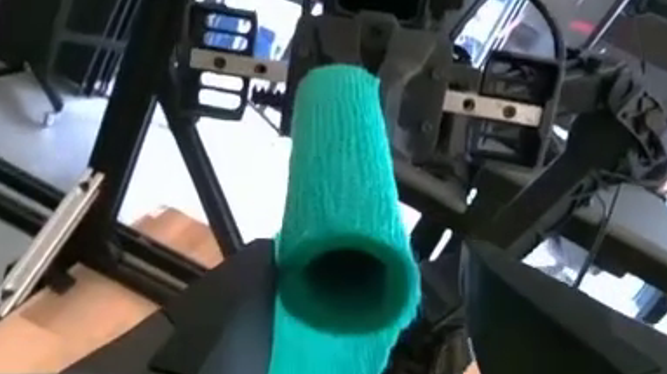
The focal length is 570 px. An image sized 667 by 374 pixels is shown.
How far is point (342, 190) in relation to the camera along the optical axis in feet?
0.363

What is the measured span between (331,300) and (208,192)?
0.445 m

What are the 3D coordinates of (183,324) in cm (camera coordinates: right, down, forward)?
(-1.9, 1.7, 7.0)

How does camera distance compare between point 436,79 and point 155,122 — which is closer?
point 436,79

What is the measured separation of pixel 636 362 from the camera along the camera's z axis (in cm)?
6.3

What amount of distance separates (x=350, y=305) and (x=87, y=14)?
280.3cm

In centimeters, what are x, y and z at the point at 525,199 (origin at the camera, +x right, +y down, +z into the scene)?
(17.3, 1.1, 51.2)

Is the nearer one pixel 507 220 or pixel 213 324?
pixel 213 324

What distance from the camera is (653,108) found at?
47.2 cm

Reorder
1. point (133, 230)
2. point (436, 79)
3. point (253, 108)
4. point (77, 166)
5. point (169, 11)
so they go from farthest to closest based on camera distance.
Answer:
point (77, 166) > point (133, 230) > point (169, 11) > point (253, 108) > point (436, 79)

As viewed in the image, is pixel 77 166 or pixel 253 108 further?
pixel 77 166

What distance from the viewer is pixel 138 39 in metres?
0.497

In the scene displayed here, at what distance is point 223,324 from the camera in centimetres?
7.1

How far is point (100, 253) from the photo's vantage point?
583 millimetres

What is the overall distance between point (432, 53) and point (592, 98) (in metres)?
0.271

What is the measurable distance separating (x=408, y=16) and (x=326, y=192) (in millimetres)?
189

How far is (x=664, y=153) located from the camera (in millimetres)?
480

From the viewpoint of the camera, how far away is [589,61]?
1.498 feet

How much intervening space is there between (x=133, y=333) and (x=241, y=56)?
8.50 inches

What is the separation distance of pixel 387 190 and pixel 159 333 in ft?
0.192

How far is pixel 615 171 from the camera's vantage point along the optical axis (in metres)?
0.482

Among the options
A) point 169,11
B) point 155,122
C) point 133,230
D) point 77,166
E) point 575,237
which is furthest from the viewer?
point 77,166

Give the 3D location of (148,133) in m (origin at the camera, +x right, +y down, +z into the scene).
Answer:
(-0.184, -0.054, 0.552)
